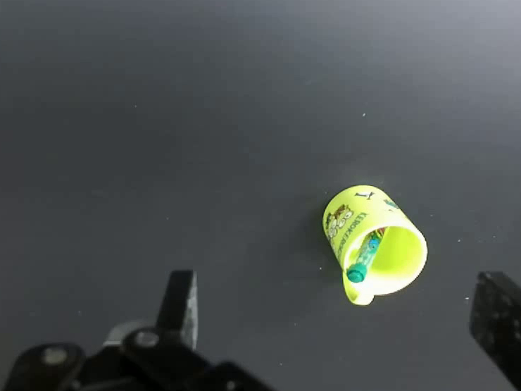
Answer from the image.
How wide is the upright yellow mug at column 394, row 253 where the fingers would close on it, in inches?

I'd say 3.2 inches.

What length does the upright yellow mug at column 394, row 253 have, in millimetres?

around 124 millimetres

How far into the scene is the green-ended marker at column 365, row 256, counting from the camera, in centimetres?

I'd estimate 52.6 centimetres.

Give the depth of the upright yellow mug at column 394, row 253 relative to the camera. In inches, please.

22.2 inches.

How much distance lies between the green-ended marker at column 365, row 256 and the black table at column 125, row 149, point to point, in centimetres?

About 27.1 centimetres, straight-line.

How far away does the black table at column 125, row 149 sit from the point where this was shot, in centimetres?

Around 53.7 centimetres.

